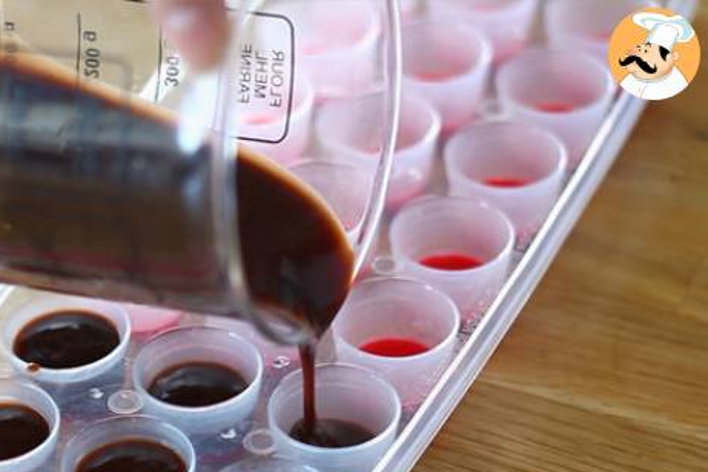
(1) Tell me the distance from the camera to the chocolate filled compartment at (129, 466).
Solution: about 47.5 centimeters
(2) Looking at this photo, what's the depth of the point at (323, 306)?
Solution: about 45.8 centimeters
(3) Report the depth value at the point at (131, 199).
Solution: about 41.0 centimeters
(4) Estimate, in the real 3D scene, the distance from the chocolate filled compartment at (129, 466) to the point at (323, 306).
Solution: about 5.5 centimeters
